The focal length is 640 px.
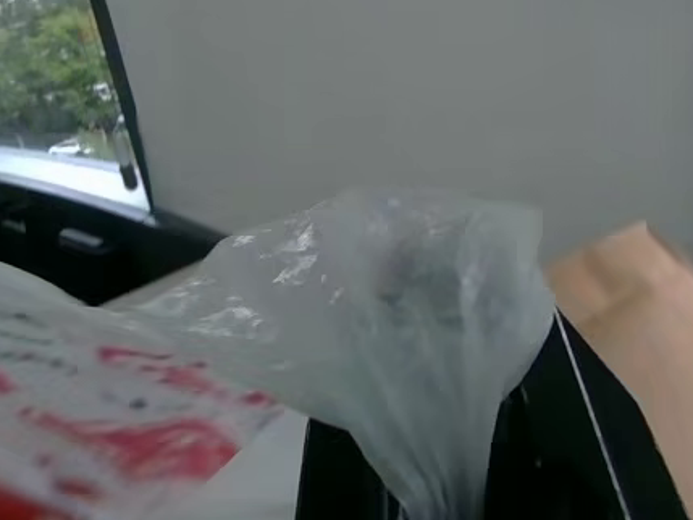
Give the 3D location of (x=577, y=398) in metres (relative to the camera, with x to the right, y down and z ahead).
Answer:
(0.023, 0.014, 0.064)

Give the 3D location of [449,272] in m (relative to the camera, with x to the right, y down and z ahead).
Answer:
(0.013, 0.001, 0.078)

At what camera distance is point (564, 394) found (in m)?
0.065

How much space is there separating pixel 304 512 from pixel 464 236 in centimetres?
4.1

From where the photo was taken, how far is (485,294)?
7.3 centimetres

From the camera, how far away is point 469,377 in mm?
66

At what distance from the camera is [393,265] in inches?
3.43

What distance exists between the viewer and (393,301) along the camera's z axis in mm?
80

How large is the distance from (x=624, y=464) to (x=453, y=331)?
0.021m

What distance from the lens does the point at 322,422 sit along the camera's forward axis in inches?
2.67

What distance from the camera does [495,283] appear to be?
7.4 cm

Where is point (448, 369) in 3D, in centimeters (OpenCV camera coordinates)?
(1.1, 1.1, 6.7)

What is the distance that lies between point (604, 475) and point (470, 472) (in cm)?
1.3

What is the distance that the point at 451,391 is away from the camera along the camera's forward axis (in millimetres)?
66

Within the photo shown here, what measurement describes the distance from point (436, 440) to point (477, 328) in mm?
13

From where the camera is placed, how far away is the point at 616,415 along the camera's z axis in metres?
0.063

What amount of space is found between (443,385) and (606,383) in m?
0.017
